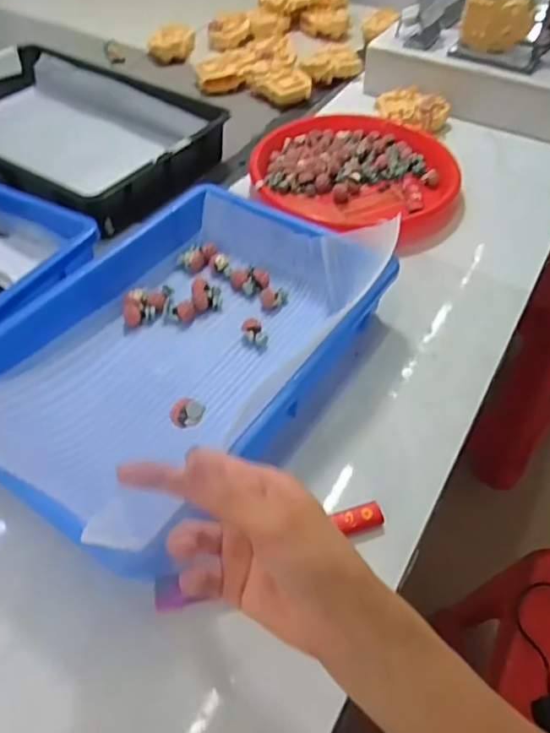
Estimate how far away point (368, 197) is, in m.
0.70
